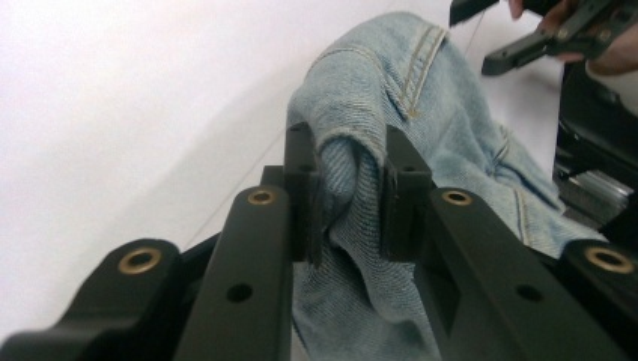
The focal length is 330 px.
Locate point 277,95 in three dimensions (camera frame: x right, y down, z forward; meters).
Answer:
(-0.031, -0.064, 0.245)

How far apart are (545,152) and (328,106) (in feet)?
0.88

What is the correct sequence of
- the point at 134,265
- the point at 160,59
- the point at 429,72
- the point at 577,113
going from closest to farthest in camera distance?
1. the point at 134,265
2. the point at 429,72
3. the point at 160,59
4. the point at 577,113

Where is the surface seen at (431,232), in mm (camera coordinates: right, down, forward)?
(26, 12, 74)

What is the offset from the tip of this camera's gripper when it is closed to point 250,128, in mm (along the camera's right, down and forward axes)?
(-51, -31, 116)

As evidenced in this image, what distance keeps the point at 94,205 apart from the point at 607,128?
38.67 inches

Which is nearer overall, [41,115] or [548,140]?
[41,115]

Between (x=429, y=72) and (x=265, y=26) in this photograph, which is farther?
(x=265, y=26)

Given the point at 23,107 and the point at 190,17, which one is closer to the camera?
the point at 23,107

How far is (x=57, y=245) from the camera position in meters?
0.16

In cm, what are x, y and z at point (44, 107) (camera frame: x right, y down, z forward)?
(-16.7, -4.4, 19.7)

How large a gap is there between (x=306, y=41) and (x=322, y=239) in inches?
9.14

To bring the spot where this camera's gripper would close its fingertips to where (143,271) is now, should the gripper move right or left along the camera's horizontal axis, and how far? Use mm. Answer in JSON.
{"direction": "left", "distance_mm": 36}

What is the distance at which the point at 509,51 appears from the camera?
21.6cm

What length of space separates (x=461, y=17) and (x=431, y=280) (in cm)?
25.4

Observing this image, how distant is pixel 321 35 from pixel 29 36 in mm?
214

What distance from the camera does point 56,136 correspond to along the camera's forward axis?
0.19m

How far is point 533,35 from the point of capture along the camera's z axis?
215mm

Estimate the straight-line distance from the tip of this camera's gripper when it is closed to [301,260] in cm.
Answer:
3.3

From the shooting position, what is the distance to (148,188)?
0.19 meters

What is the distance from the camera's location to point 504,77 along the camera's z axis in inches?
12.89

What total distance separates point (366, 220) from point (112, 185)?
0.517ft

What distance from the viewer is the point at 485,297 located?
51mm

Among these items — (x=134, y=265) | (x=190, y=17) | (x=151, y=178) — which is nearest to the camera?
(x=134, y=265)

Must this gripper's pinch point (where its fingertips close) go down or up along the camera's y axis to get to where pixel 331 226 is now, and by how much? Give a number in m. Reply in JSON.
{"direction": "down", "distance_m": 0.018}

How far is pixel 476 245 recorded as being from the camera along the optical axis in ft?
0.20

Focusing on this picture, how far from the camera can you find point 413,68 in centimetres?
14.6
